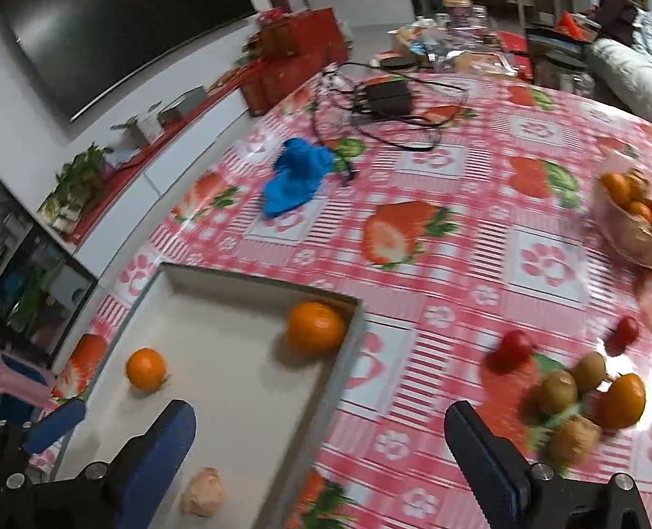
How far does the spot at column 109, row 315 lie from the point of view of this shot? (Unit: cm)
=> It's roughly 27.6 centimeters from the lens.
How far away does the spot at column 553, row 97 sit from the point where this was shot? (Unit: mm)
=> Looks like 386 millimeters.
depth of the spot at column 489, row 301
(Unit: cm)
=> 21.0 centimeters from the camera.
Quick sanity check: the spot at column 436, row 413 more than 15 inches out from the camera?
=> no
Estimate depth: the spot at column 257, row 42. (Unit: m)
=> Depth: 1.981 meters.
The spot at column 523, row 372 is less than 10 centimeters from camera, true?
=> no
